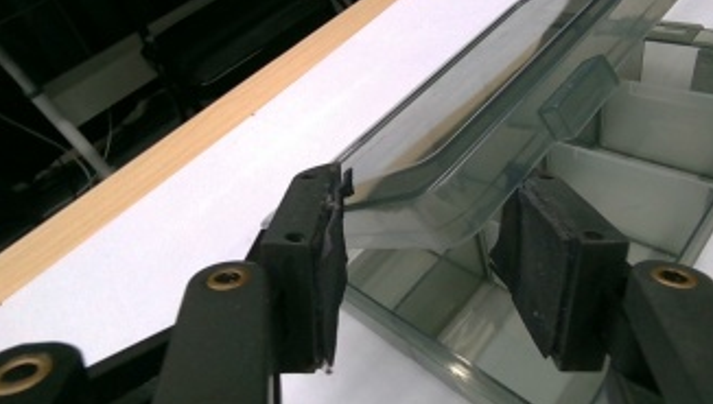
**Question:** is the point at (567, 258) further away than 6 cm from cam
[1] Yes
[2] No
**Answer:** 1

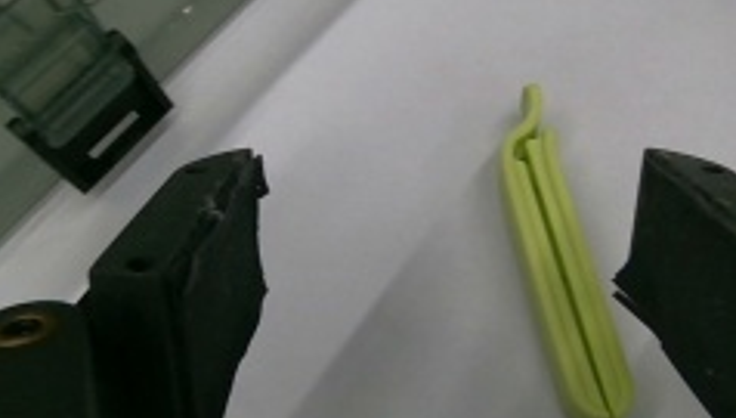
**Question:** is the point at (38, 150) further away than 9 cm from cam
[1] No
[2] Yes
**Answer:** 2

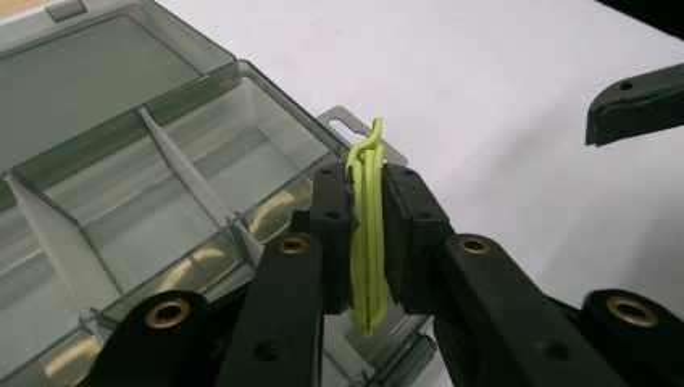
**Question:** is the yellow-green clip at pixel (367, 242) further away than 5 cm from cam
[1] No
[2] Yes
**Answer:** 2

